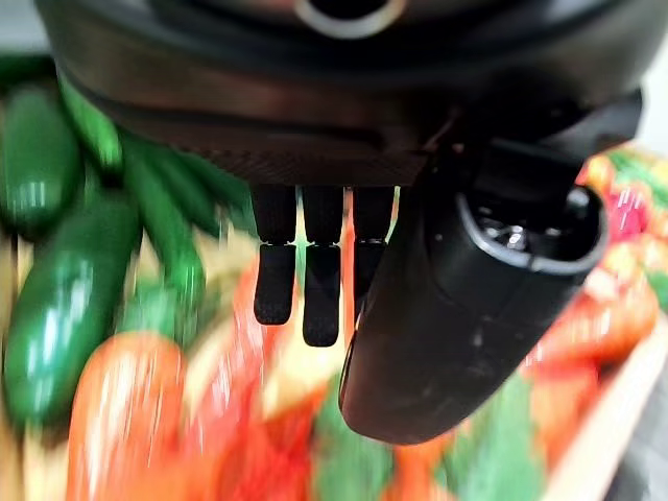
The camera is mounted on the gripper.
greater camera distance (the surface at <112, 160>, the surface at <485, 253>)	The surface at <112, 160>
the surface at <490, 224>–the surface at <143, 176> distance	11.2in
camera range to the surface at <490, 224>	2.0in
